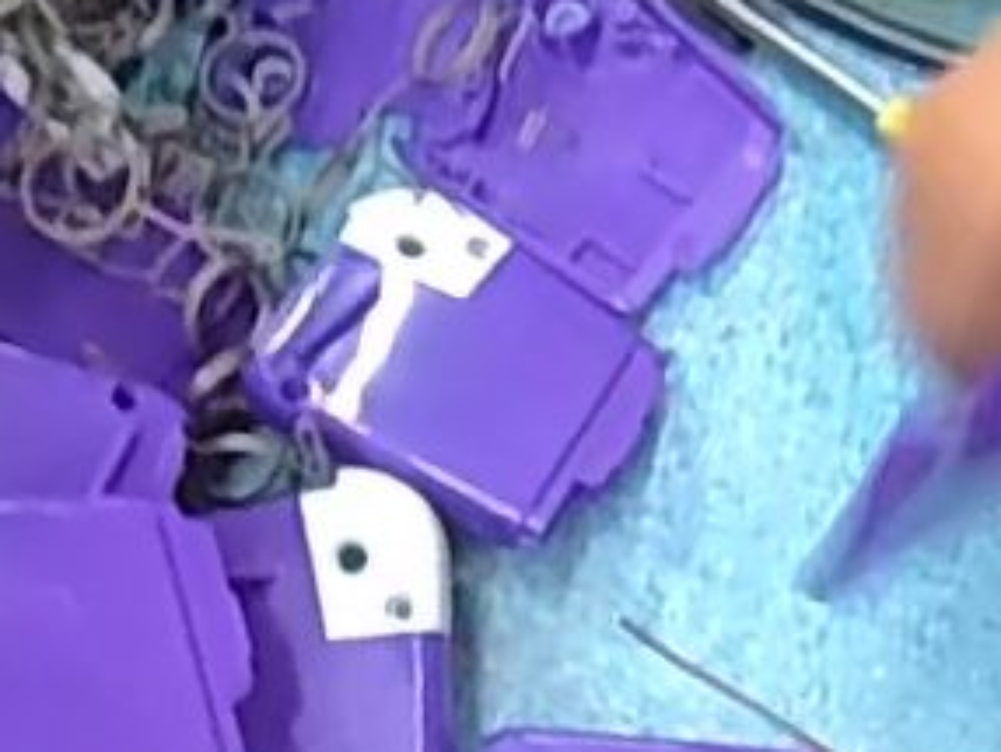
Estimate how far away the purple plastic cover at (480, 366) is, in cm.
33.3
